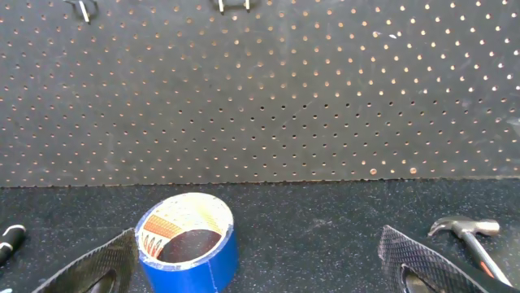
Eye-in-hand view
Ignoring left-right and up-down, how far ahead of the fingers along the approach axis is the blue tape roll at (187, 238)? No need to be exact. 0.14m
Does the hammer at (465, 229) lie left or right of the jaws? right
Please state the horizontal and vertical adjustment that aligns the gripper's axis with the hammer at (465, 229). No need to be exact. right: 0.20m, down: 0.12m
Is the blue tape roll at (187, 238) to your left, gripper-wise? yes
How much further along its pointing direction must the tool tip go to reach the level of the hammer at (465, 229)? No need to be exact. 0.12m
